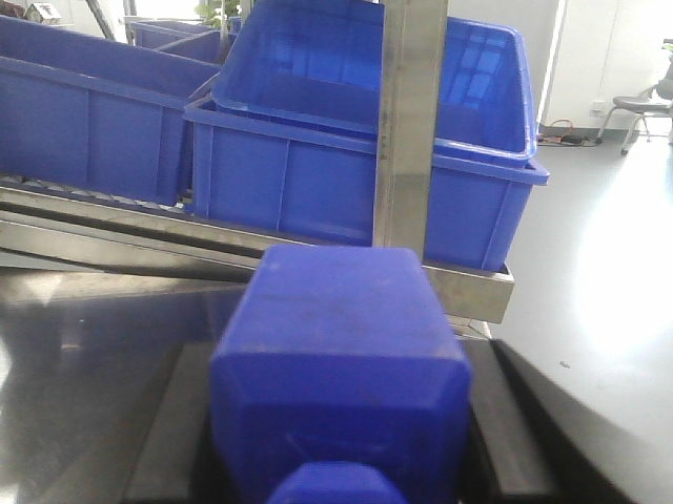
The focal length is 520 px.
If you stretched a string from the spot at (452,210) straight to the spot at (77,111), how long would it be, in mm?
About 535mm.

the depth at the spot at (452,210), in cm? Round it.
About 70cm.

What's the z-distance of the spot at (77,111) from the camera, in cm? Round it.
About 73cm.

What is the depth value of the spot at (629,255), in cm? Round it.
About 251cm.

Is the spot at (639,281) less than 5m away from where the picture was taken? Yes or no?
Yes.

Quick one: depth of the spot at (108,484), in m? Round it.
About 0.07m.

